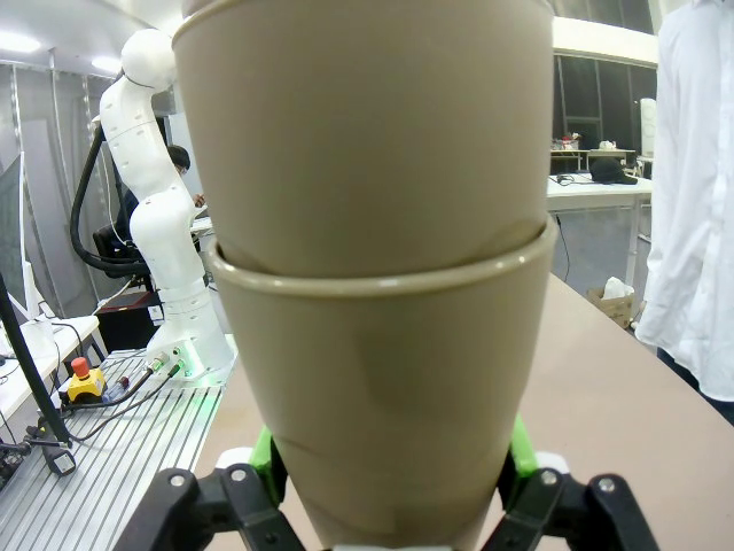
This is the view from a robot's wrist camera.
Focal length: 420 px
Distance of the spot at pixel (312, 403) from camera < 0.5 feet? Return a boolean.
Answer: True
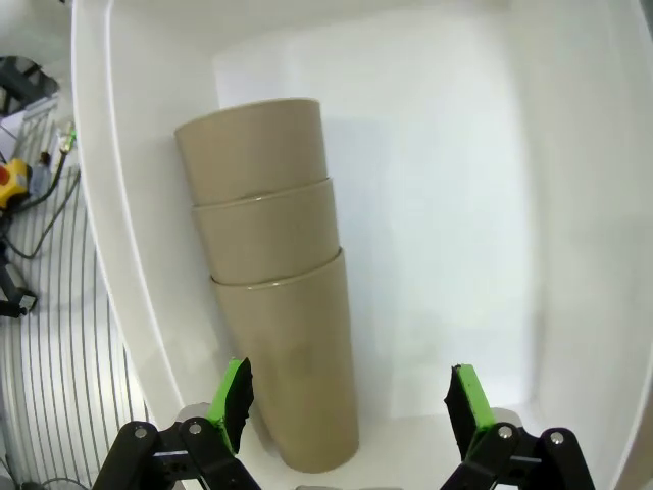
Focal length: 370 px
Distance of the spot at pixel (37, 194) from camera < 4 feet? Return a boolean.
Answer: True
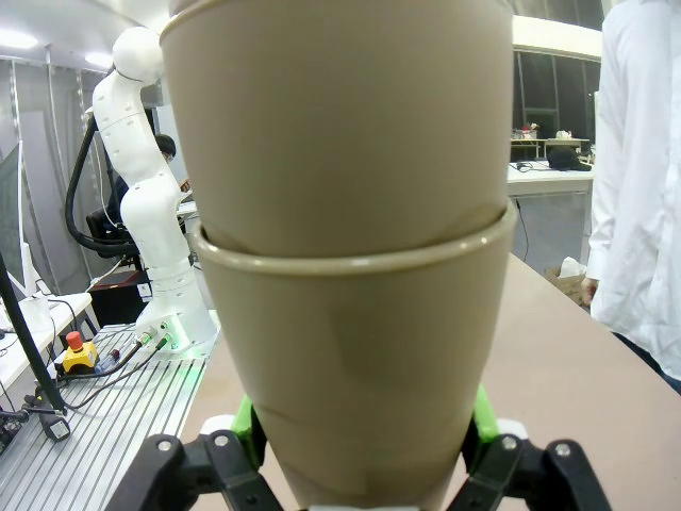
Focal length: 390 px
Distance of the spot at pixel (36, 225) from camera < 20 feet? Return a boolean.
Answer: True
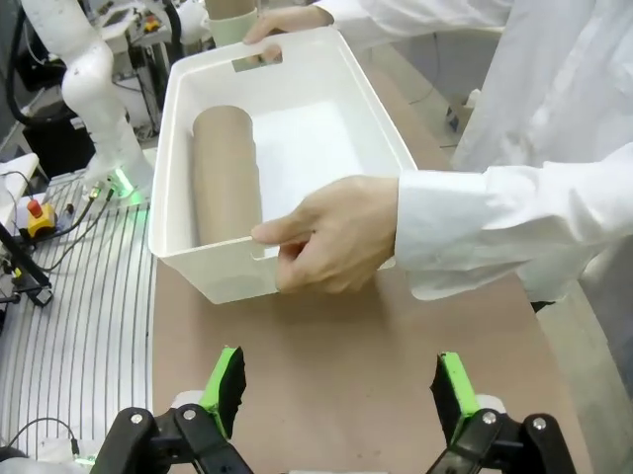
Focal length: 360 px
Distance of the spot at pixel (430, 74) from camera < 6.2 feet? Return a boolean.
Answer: False
